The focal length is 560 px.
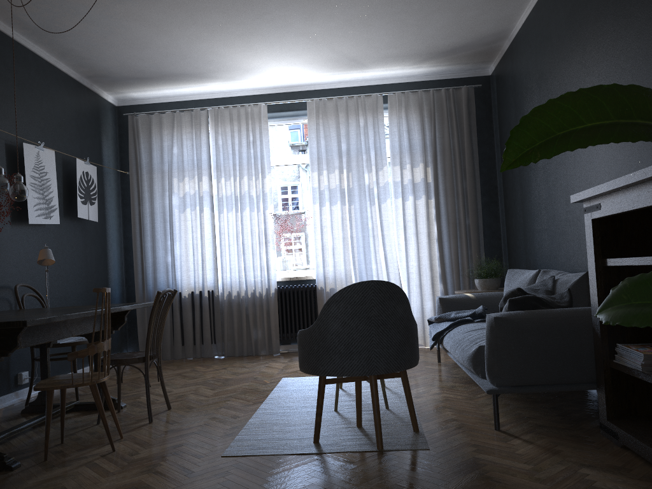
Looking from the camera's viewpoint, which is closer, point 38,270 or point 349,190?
point 38,270

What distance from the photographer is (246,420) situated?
3397 millimetres

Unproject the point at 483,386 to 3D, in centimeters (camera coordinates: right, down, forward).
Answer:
(83, 70, 296)

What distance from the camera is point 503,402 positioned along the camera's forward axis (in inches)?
137

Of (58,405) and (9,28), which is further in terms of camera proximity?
(9,28)

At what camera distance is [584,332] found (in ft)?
9.19

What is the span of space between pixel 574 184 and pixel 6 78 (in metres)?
4.47

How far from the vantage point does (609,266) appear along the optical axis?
2.72m

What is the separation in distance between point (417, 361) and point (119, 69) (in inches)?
173

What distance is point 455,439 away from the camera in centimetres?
278

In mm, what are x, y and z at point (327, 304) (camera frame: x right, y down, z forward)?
(8, 243, 2721)

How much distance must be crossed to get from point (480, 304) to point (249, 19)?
3.10 meters

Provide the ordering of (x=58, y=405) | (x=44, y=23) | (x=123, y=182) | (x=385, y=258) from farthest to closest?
(x=123, y=182), (x=385, y=258), (x=44, y=23), (x=58, y=405)

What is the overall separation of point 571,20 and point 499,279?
2254 mm

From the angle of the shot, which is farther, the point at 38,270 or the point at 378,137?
the point at 378,137

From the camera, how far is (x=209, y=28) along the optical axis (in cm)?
483

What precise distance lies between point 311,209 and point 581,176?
333cm

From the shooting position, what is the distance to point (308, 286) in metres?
6.21

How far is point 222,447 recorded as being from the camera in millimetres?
2885

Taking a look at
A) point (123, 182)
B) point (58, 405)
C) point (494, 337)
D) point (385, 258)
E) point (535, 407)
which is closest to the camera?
point (494, 337)

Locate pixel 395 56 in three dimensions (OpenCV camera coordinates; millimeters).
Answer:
(700, -1990, 5717)

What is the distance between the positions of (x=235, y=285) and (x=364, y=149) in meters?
2.06

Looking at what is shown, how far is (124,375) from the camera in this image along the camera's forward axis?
538cm
